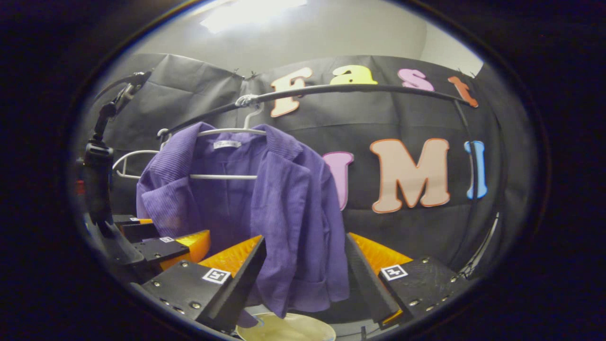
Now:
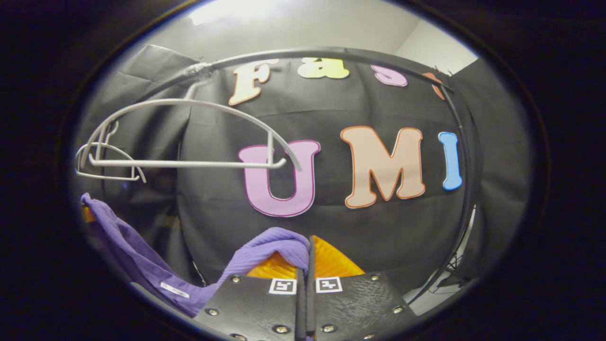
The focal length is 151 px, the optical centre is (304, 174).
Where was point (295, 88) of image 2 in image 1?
[329, 102]
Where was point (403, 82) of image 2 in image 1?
[430, 90]
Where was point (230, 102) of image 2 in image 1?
[272, 114]
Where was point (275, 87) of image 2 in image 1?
[311, 101]
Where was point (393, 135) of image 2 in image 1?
[419, 146]
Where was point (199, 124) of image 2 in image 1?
hidden
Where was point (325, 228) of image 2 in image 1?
[355, 230]
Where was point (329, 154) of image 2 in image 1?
[362, 164]
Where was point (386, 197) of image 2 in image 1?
[411, 204]
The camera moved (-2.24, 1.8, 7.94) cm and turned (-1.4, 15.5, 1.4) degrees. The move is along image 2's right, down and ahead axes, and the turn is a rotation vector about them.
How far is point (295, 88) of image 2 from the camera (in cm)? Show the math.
In image 1: (329, 102)
Lens distortion: too large to triangulate
Depth ≈ 54.7 cm
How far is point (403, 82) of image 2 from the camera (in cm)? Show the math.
In image 1: (430, 90)
Lens distortion: too large to triangulate
Depth ≈ 52.9 cm
